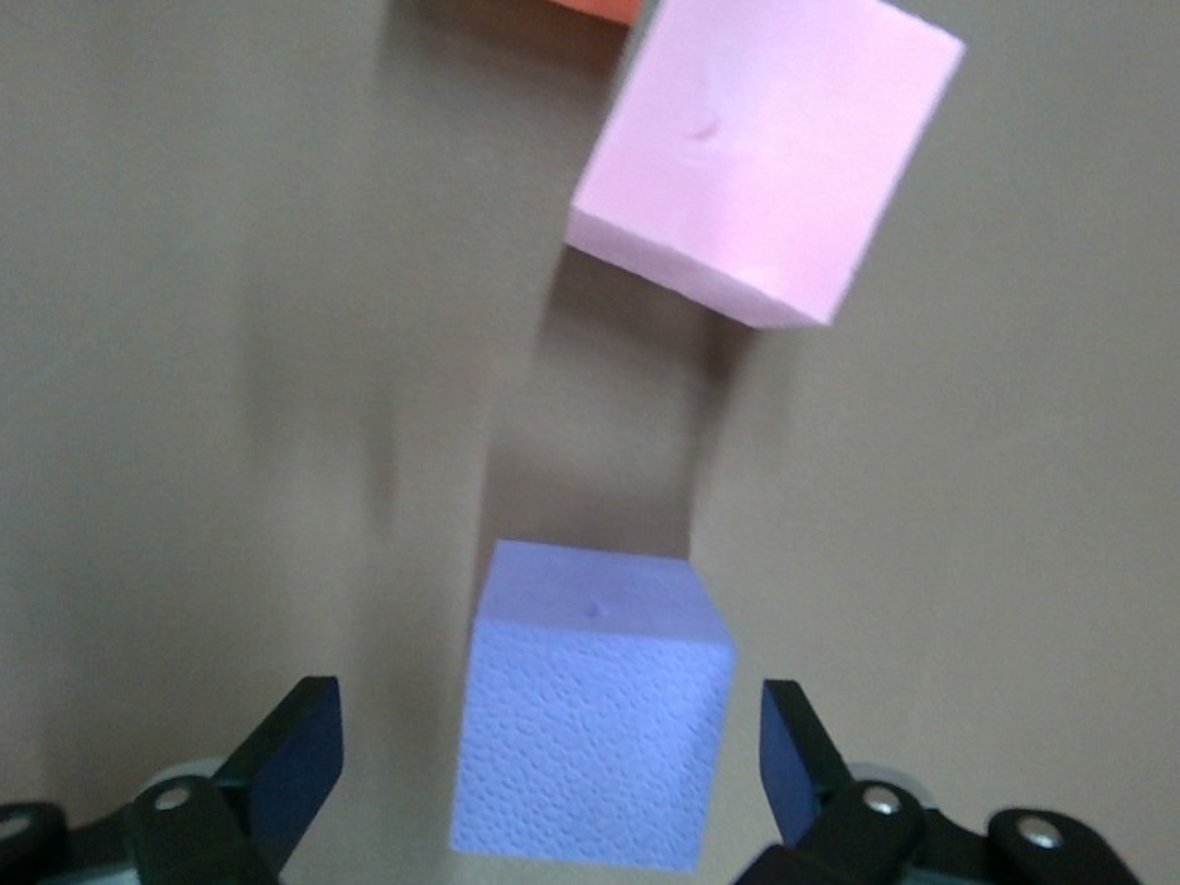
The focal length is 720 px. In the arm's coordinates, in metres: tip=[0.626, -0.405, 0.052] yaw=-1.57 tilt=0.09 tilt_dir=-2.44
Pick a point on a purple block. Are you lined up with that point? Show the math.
Purple block: pixel (592, 729)
Going straight down, the gripper lands at: (550, 719)
Error right in the image ≈ 0.009 m
Error up in the image ≈ -0.003 m
Image right, in the arm's axes = (cos(yaw), sin(yaw)) = (cos(-1.57), sin(-1.57)) = (0.001, -1.000)
Image up, in the arm's axes = (-sin(yaw), cos(yaw)) = (1.000, 0.001)
Move = error right × image right + error up × image up = 0.009 × (0.001, -1.000) + (-0.003) × (1.000, 0.001) = (-0.003, -0.009) m
Goal = tip + move = (0.626, -0.405) + (-0.003, -0.009) = (0.623, -0.414) m
Distance to move = √((-0.003)² + (-0.009)²) = 0.009 m
Lined up (within 0.02 m)? 0.009 < 0.02, so yes
